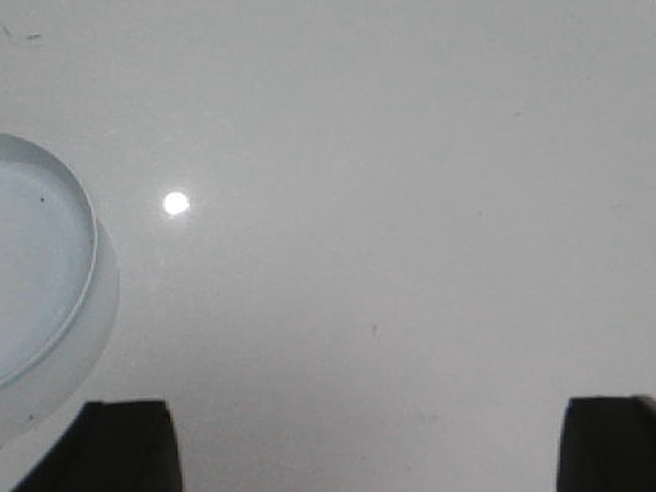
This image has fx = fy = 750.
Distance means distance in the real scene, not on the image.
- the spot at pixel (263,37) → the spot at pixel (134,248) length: 18.5 cm.
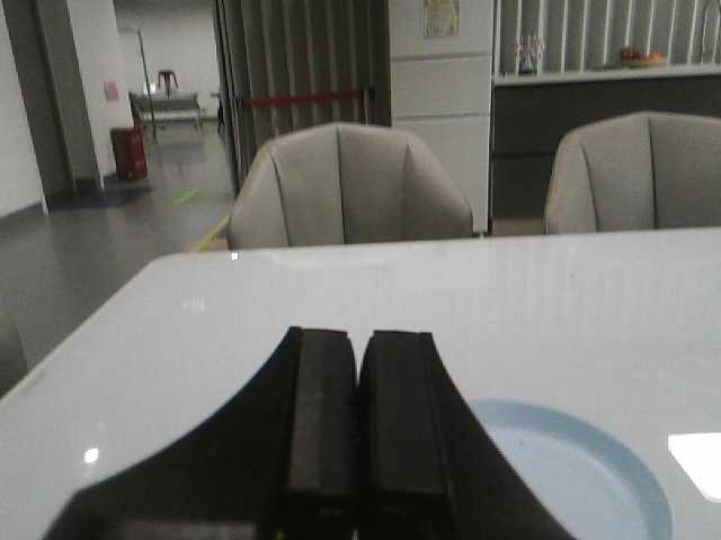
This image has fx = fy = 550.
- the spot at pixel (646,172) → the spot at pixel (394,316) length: 70.8 cm.
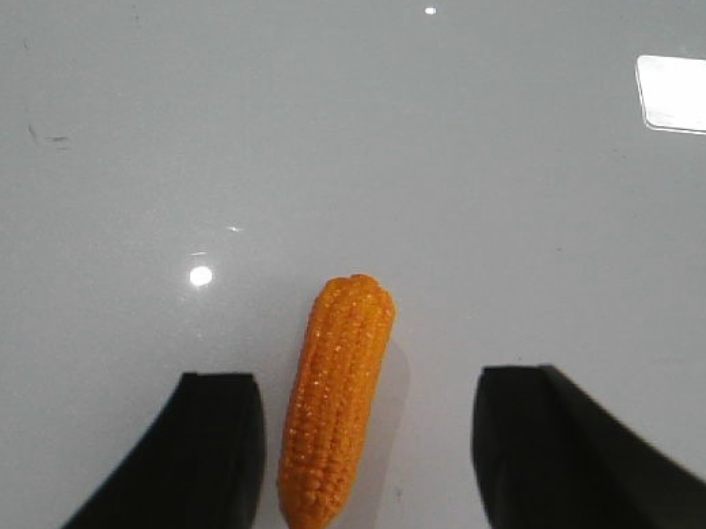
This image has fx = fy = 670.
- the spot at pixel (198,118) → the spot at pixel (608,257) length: 29.7 cm.
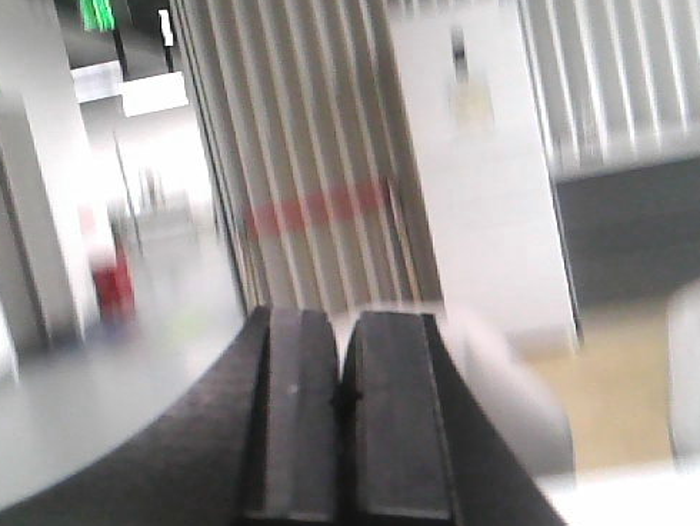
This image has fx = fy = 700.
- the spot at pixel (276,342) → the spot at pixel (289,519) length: 3.3 cm.
